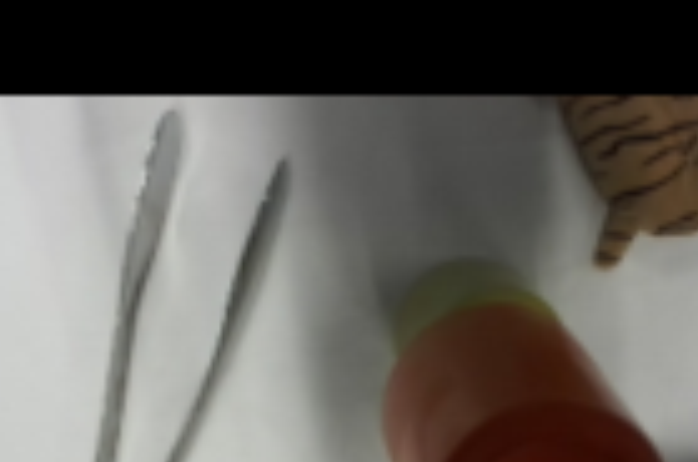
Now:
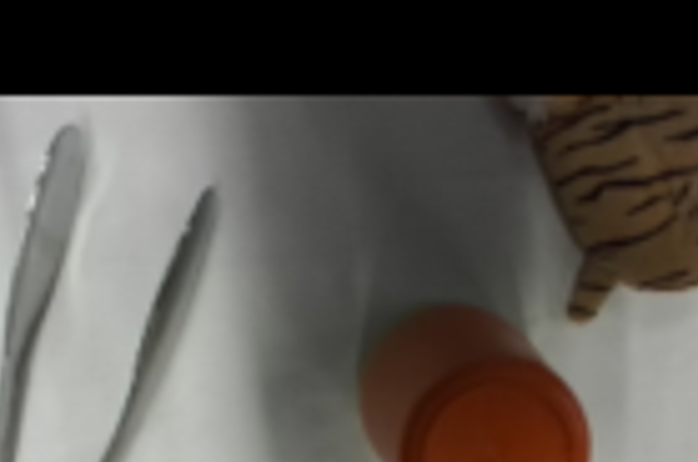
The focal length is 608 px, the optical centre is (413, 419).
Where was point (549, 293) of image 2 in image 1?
[577, 243]
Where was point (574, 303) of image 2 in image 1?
[601, 251]
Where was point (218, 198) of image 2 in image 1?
[290, 169]
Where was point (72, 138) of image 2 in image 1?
[173, 122]
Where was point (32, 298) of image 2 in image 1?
[139, 260]
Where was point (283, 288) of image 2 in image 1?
[345, 246]
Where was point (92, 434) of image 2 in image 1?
[188, 375]
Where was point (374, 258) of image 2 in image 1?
[422, 217]
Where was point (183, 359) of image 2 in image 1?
[262, 308]
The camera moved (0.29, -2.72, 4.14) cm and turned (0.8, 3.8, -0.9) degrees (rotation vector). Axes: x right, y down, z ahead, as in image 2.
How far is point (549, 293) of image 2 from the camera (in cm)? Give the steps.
Same point in image 1: (577, 243)
Lens distortion: small
Corrected for the turn = (577, 243) rotated by (-0.8, -3.8, 0.9) degrees = (537, 257)
Disparity in y = 257 − 293 = -36 px
Pixels from centre = 257 − 419 = -162 px
Depth = (focal length × move down − pixels from centre × move ahead) / disparity = (608 × (-2.72) − (-162) × 4.14) / (-36) = (-1653.76 − (-670.68)) / (-36) = -983.08 / (-36) = 27.3 cm
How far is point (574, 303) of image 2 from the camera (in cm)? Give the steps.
Same point in image 1: (601, 251)
Lens distortion: small
Corrected for the turn = (601, 251) rotated by (-0.8, -3.8, 0.9) degrees = (560, 266)
Disparity in y = 266 − 303 = -37 px
Pixels from centre = 266 − 419 = -153 px
Depth = (focal length × move down − pixels from centre × move ahead) / disparity = (608 × (-2.72) − (-153) × 4.14) / (-37) = (-1653.76 − (-633.42)) / (-37) = -1020.34 / (-37) = 27.6 cm
